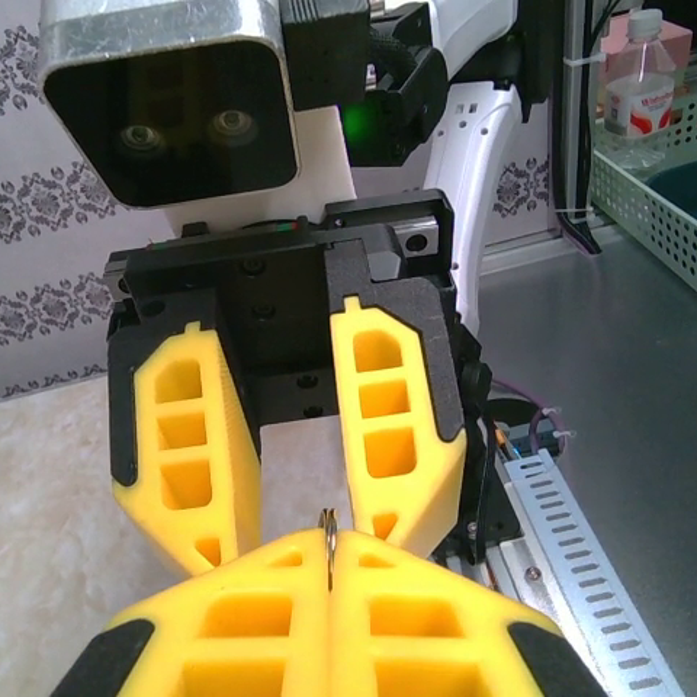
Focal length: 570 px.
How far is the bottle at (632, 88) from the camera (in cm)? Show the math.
Actual size: about 6.8 cm
Endpoints: (608, 86), (673, 93)
Apparent size = sqrt((673 - 608)^2 + (93 - 86)^2) = 65 px
Distance from the camera = focal length * actual size / apparent size = 570 * 6.8 / 65 = 59.6 cm
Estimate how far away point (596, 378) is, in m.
0.534
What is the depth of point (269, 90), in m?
0.102
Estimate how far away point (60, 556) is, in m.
0.516
